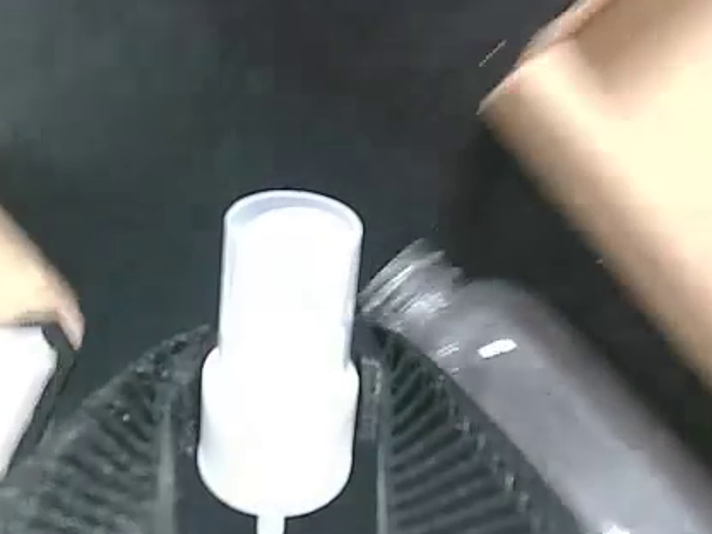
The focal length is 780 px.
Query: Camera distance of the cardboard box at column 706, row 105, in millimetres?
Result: 204 mm from the camera.
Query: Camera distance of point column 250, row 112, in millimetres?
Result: 205 mm from the camera.
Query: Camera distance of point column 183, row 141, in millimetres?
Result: 206 mm from the camera.
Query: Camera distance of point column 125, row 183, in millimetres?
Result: 207 mm from the camera.
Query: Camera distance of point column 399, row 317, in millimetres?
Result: 204 mm from the camera.
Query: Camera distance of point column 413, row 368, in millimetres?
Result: 125 mm from the camera.
